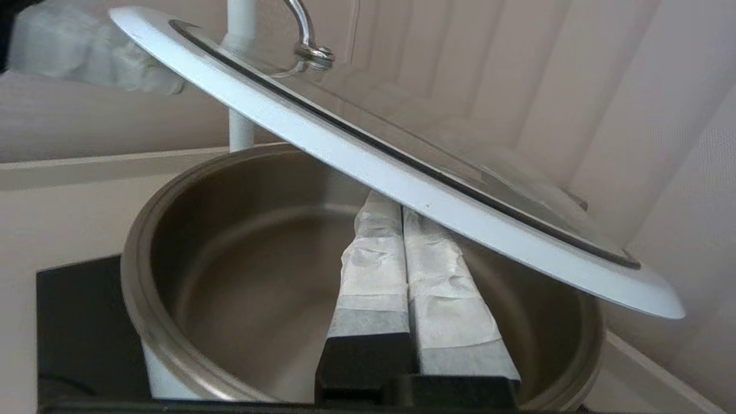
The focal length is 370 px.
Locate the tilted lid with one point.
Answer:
[368,164]

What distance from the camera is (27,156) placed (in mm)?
470

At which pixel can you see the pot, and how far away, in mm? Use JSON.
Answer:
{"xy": [229, 229], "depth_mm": 354}

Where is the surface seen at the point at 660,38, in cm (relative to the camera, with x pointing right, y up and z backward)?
(25.3, 14.8, -31.8)

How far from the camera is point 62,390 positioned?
0.245 metres

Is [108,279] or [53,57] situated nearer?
[53,57]

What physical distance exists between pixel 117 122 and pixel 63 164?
8.8cm

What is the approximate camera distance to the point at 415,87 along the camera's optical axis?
552 mm

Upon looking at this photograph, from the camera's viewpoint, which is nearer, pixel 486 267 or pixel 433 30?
pixel 486 267

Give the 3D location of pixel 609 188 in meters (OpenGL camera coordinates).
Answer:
(0.238, 0.021, -0.364)

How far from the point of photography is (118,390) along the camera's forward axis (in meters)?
0.251

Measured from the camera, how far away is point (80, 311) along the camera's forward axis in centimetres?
30.2

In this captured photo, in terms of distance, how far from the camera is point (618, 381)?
1.174 ft

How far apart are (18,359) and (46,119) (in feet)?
1.121

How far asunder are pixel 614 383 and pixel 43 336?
49.6cm

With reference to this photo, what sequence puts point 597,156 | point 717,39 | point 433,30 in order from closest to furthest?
point 717,39, point 597,156, point 433,30

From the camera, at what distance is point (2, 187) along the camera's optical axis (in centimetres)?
42.9

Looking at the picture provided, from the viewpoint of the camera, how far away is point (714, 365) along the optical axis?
31.9 cm

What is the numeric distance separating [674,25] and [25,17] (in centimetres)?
44.7
